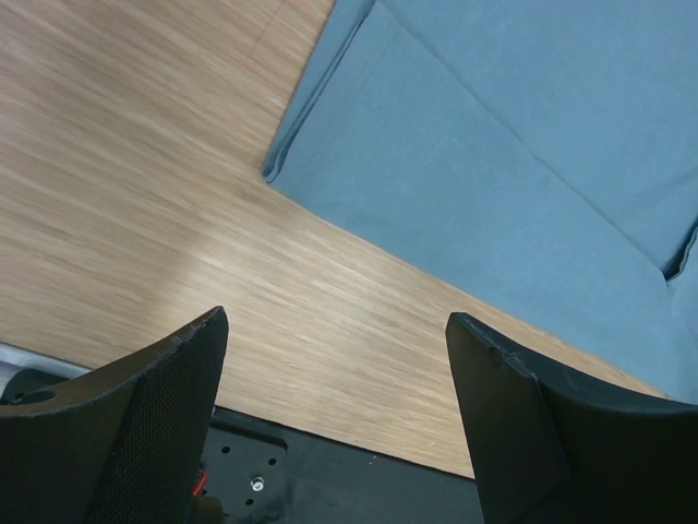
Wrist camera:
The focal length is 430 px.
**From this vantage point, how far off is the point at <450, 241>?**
35.0 cm

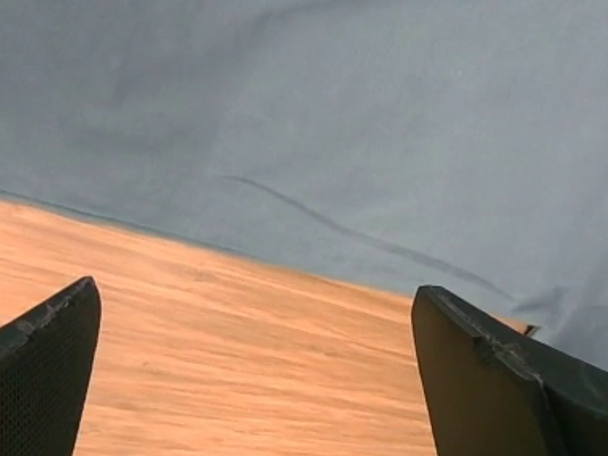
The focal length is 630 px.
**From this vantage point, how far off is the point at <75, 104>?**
21.6 cm

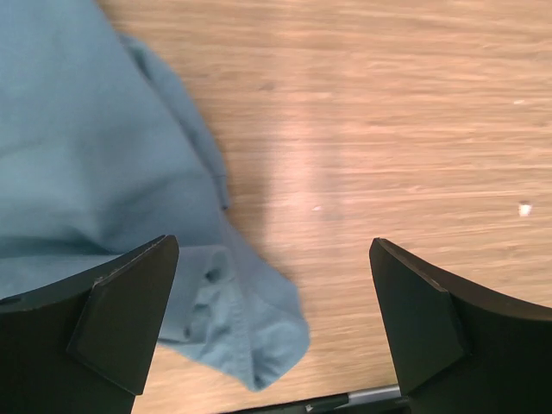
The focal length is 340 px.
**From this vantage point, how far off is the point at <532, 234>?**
29.8 cm

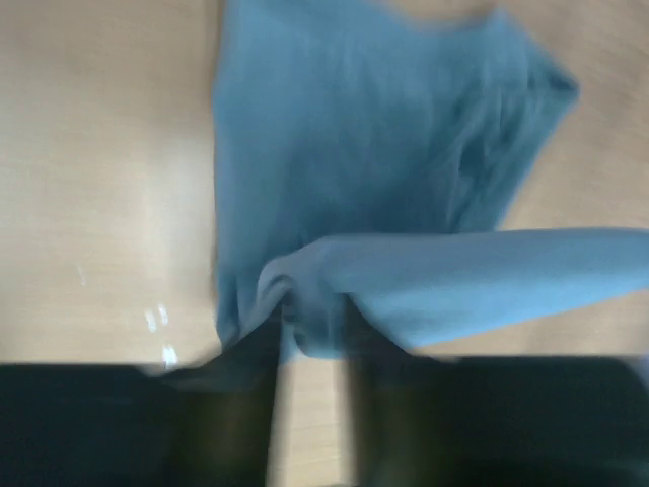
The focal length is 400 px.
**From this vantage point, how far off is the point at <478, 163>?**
33.4 cm

